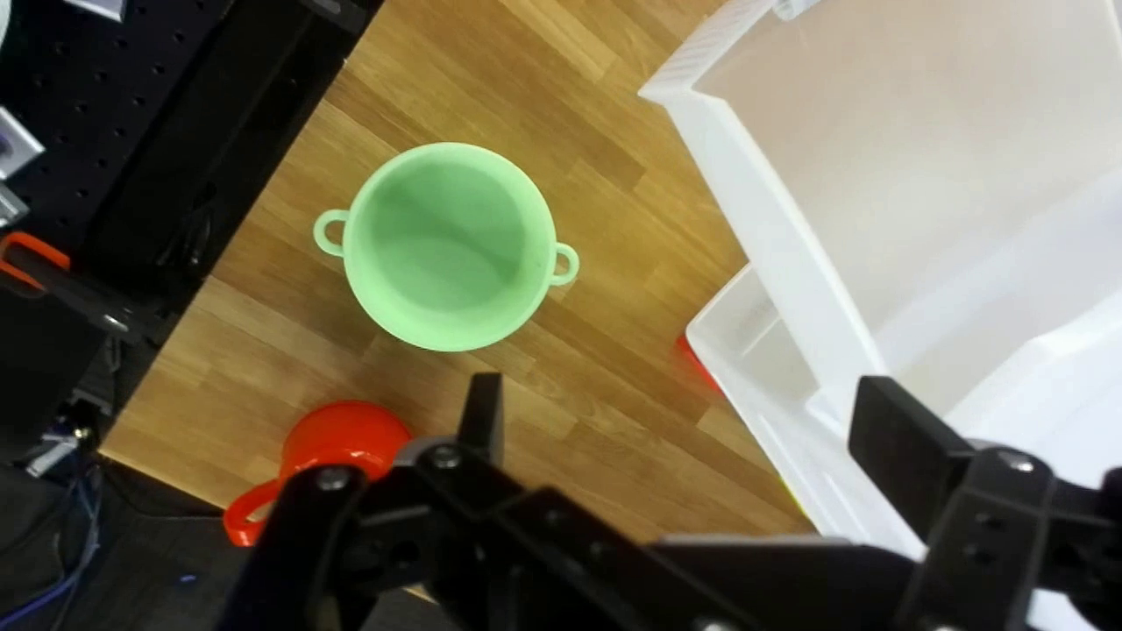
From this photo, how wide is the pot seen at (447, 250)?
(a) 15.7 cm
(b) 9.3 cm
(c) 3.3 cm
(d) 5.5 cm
a
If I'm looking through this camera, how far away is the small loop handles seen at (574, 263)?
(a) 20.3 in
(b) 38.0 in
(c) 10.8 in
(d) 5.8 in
a
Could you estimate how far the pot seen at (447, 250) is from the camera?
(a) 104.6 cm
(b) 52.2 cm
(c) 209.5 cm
b
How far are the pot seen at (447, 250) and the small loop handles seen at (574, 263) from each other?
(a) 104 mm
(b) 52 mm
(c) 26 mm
a
